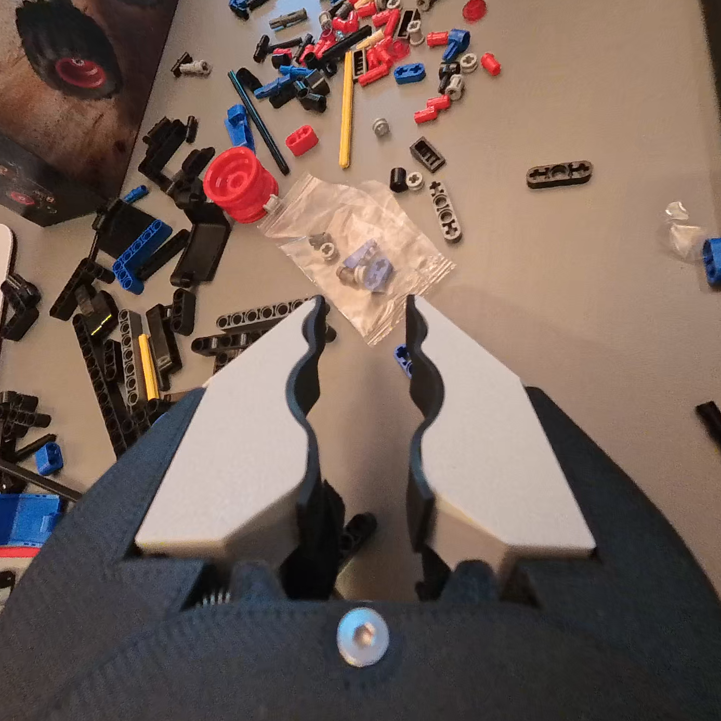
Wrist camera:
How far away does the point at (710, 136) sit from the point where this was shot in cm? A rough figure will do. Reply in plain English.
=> The image puts the point at (710, 136) at a depth of 14 cm.
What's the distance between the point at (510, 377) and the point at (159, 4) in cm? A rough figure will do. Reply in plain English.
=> A straight line from the point at (510, 377) to the point at (159, 4) would be 35 cm long.
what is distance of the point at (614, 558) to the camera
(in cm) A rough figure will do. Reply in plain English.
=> Seen from the camera, the point at (614, 558) lies at a depth of 6 cm.
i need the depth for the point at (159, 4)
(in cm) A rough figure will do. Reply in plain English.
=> The camera is separated from the point at (159, 4) by 28 cm.
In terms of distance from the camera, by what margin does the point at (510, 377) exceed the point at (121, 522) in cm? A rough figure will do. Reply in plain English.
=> The depth gap between the point at (121, 522) and the farther point at (510, 377) is 3 cm.
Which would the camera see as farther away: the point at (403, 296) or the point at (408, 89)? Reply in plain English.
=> Of the point at (403, 296) and the point at (408, 89), the one with the larger depth is the point at (408, 89).
